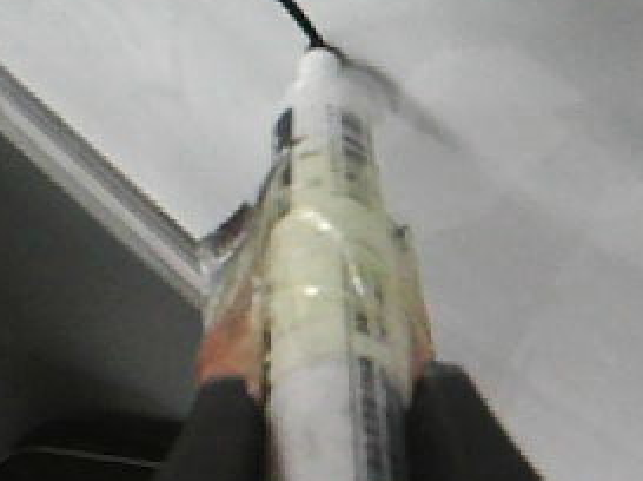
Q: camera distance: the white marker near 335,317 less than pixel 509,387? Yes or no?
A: Yes
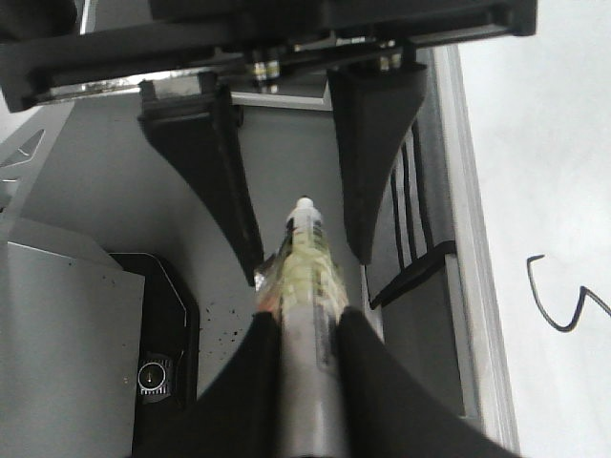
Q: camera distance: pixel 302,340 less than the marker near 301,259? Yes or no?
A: Yes
